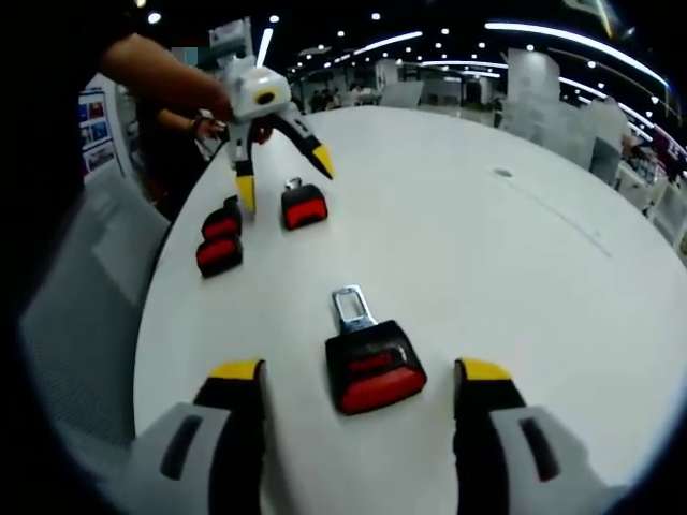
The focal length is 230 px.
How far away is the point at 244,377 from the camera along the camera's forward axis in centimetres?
8.7

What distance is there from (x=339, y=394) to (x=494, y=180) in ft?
1.281

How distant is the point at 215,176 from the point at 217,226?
400 millimetres

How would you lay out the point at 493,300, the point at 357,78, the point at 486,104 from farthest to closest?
the point at 357,78, the point at 486,104, the point at 493,300

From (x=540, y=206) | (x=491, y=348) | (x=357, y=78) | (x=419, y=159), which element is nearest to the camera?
(x=491, y=348)

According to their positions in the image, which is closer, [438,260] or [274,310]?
[274,310]

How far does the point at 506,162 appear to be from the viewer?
391mm

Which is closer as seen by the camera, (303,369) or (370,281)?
(303,369)

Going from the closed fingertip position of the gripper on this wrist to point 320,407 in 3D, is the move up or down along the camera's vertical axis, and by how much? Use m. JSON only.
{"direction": "down", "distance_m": 0.024}

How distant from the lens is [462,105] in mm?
4067

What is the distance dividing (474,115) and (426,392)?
231.95 inches

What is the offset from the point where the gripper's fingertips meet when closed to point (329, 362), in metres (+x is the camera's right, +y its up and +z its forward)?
(-0.016, 0.008, -0.009)

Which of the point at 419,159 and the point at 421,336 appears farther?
the point at 419,159

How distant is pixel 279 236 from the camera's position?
247mm

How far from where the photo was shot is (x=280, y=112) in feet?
0.808

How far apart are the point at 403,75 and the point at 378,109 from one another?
491.2cm

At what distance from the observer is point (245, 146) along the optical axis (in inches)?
9.46

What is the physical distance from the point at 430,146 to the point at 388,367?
52.4cm

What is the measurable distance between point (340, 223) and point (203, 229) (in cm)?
16.7

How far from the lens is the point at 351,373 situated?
10.3 cm

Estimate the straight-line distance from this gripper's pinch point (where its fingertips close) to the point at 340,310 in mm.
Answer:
43

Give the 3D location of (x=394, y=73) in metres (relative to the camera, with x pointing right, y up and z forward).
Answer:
(1.092, 4.811, 4.153)

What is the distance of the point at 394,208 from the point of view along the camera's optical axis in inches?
10.40

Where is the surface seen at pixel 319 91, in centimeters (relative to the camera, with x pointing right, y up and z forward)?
(-85.1, 459.8, 474.2)

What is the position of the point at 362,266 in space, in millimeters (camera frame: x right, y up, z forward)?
(10, -2, 198)

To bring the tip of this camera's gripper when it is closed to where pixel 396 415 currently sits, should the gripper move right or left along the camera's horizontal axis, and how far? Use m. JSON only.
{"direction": "right", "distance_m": 0.022}

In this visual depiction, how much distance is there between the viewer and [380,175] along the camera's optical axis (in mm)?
344
